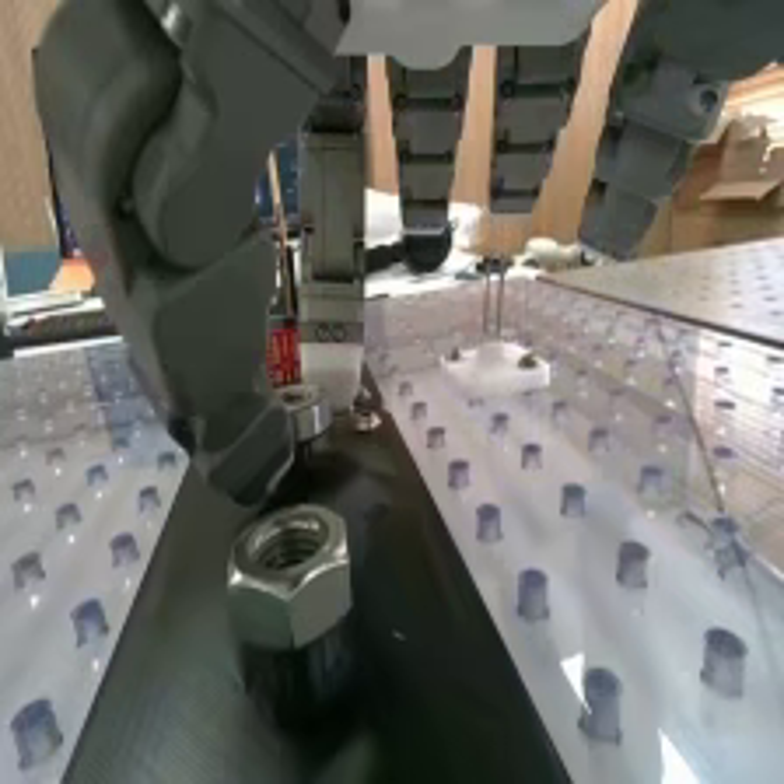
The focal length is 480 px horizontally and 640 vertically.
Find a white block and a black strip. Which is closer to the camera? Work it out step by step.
White block: at (495, 369), depth: about 20.4 cm
Black strip: at (418, 673), depth: about 7.8 cm
Compare the depths: 7.8 < 20.4
Answer: black strip
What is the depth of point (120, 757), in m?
0.069
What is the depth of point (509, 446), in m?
0.160
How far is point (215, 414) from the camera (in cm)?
8.6
